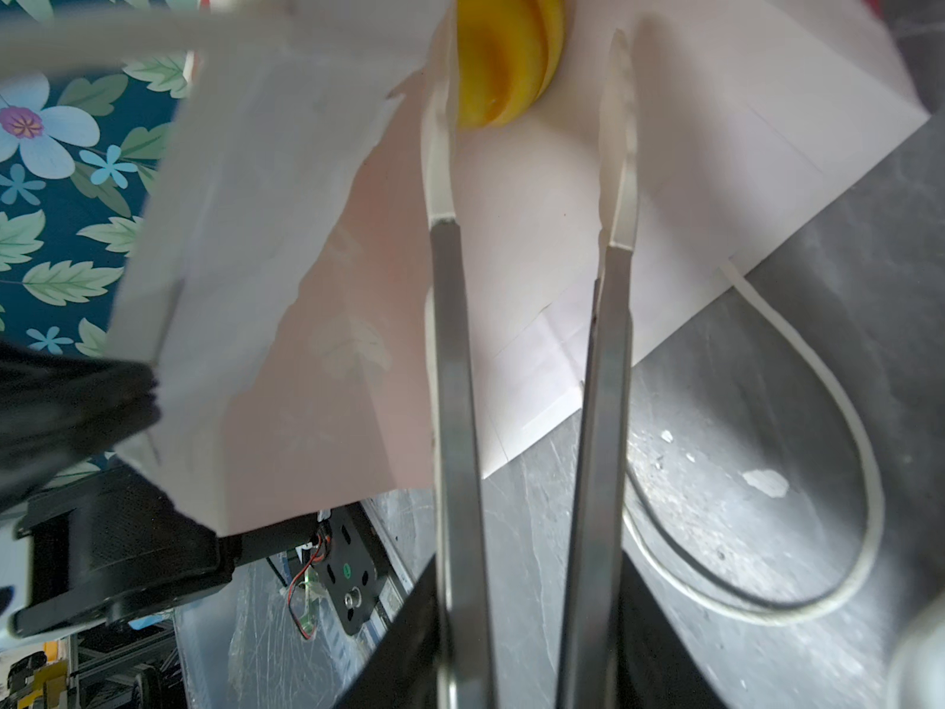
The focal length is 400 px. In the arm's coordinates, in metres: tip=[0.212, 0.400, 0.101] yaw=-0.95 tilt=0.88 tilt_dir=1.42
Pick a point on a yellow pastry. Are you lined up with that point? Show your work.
Yellow pastry: at (505, 67)
Where the gripper would land, going straight down: (664, 493)
Gap right in the image ≈ -0.041 m
Gap up in the image ≈ 0.163 m
Image right, in the arm's axes = (cos(yaw), sin(yaw)) = (cos(-0.95), sin(-0.95)) = (0.582, -0.813)
Image up, in the arm's axes = (-sin(yaw), cos(yaw)) = (0.813, 0.582)
Move = gap right × image right + gap up × image up = -0.041 × (0.582, -0.813) + 0.163 × (0.813, 0.582) = (0.109, 0.128) m
Target = tip + move = (0.212, 0.400) + (0.109, 0.128) = (0.321, 0.528) m
Distance to move = √(0.109² + 0.128²) = 0.168 m
Lined up (within 0.02 m)? 0.168 ≥ 0.02, so no
